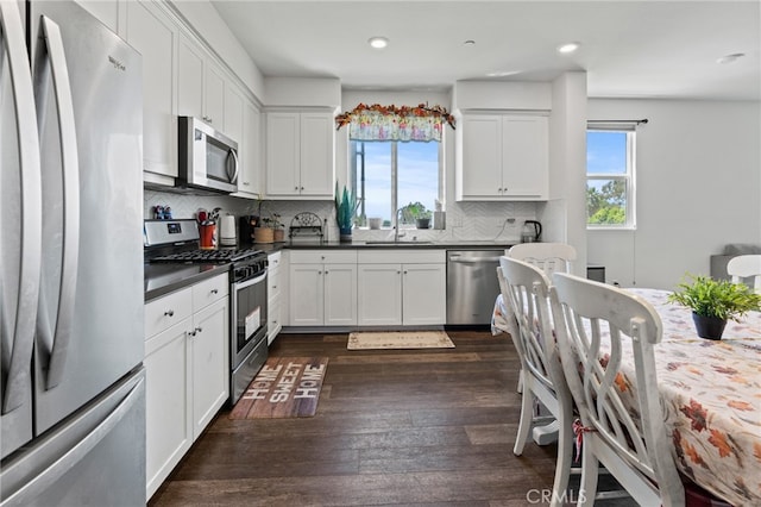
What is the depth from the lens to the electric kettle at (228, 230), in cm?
352.3
